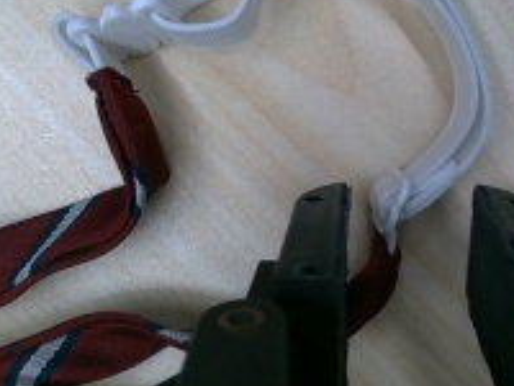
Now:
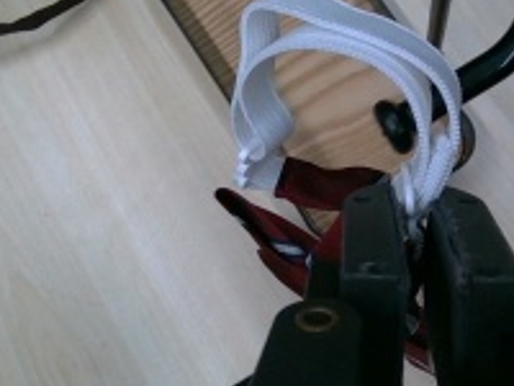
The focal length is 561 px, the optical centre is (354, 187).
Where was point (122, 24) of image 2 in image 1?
out of view
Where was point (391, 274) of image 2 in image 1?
on the gripper
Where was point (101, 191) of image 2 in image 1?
out of view
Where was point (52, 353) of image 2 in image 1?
out of view
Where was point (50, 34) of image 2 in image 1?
out of view
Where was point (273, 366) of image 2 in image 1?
on the gripper
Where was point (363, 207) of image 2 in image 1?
on the gripper
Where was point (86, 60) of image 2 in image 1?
out of view
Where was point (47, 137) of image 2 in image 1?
out of view
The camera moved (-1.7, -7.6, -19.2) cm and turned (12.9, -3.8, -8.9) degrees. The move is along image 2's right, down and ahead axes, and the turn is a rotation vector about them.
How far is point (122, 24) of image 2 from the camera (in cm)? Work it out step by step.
Match in image 1: out of view, so can't triangulate
Depth by eye ≈ 32.9 cm
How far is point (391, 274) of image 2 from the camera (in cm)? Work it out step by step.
Match in image 1: it moves with the camera, so can't triangulate
Depth by eye ≈ 7.7 cm
